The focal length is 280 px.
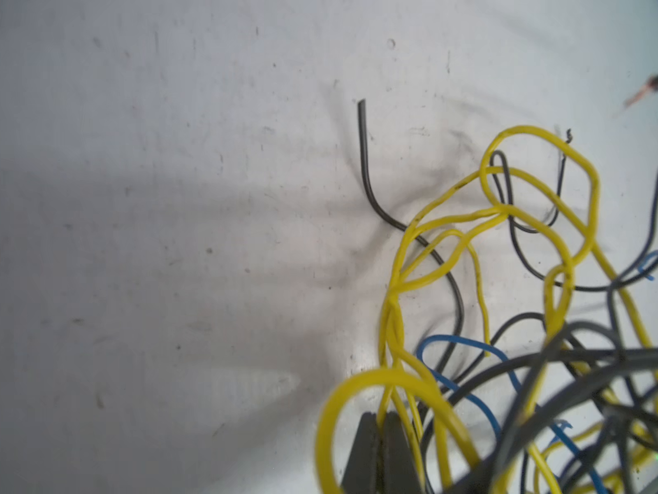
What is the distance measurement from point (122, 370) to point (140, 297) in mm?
19

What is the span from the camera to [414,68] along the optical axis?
0.121 metres

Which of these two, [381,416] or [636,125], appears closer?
[381,416]

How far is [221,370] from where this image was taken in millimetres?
94

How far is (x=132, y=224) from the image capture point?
8.9 centimetres

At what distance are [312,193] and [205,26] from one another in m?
0.056

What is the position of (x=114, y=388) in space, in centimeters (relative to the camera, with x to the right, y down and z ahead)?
(-5.9, 3.7, 8.5)

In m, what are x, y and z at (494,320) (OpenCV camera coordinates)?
(0.092, 0.038, 0.138)

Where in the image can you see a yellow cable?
[391,316]

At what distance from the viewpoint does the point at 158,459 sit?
88 mm

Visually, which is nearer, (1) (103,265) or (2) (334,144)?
(1) (103,265)

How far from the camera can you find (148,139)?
0.298 feet

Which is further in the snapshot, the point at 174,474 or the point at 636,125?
the point at 636,125

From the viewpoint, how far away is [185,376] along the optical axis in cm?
9.1

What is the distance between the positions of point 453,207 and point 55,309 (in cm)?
14.3

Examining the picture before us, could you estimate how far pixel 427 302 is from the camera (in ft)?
0.405

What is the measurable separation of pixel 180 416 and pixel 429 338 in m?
0.100

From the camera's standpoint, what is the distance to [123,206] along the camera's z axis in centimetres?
8.8
